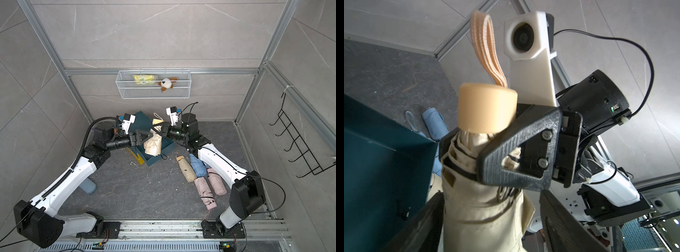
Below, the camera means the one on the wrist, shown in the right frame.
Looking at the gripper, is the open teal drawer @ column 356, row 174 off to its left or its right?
left

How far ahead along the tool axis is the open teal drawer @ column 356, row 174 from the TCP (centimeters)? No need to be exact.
~7 centimeters

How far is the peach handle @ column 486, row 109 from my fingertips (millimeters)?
~61 millimeters

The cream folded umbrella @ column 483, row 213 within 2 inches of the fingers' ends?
yes

